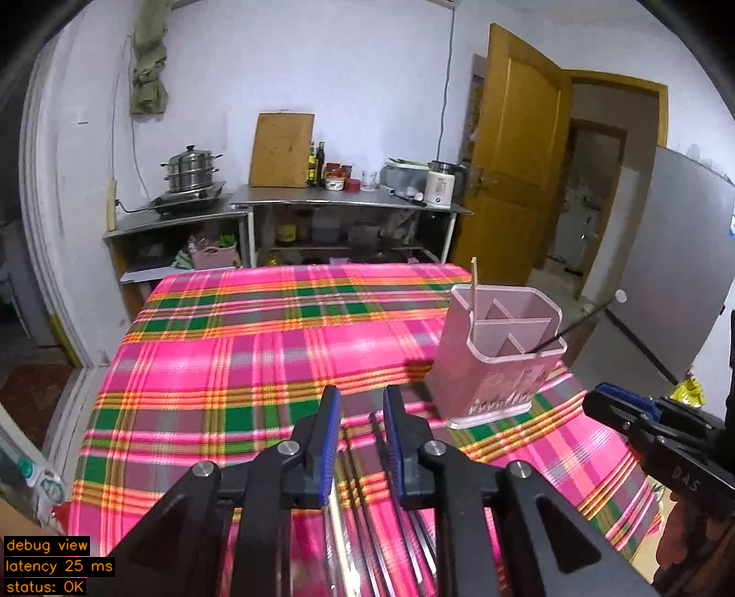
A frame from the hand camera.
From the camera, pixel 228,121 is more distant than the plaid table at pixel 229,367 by 78.5cm.
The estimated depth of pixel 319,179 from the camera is 144.6cm.
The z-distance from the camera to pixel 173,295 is 48.2cm.
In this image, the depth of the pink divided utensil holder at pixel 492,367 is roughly 26.1cm.
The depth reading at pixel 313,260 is 167.6cm.
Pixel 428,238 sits 169.8cm from the camera.
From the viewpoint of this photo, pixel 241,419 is 29.2cm away.
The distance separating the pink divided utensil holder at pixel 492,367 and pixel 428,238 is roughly 157.0cm.
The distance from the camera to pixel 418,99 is 132.2cm.
